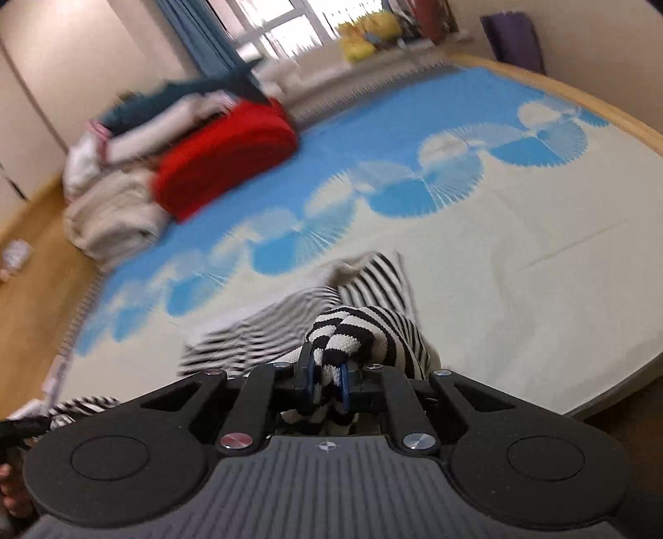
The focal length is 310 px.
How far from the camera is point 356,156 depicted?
83.5cm

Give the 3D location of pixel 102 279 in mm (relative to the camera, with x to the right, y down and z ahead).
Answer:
(-1180, 10, 1294)

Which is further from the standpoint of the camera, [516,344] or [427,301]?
[427,301]

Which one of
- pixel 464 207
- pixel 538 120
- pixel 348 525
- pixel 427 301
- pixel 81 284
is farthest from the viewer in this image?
pixel 81 284

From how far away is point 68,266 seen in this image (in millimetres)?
1168

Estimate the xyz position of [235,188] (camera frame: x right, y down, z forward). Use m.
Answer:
(-0.366, -0.349, 1.134)

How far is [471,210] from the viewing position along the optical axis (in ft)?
1.597

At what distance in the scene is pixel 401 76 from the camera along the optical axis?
1263 millimetres

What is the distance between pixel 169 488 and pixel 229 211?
1042 millimetres

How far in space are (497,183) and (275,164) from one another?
0.811m

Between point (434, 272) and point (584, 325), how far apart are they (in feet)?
0.760

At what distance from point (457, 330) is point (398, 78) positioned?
1380 millimetres

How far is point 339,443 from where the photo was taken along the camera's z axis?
0.058m

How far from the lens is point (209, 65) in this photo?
63.39 inches

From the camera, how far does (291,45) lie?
71.97 inches

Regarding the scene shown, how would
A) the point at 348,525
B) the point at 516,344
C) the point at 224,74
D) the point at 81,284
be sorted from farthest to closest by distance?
the point at 81,284 > the point at 224,74 > the point at 516,344 > the point at 348,525

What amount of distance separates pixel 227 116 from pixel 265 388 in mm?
1215

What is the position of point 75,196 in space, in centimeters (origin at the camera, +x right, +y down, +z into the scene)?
(-123.7, -39.5, 108.6)

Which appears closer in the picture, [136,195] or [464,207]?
[464,207]

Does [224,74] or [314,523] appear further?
[224,74]

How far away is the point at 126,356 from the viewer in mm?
699

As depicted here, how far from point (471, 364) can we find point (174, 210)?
1197mm

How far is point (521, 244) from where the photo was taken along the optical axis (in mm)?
390
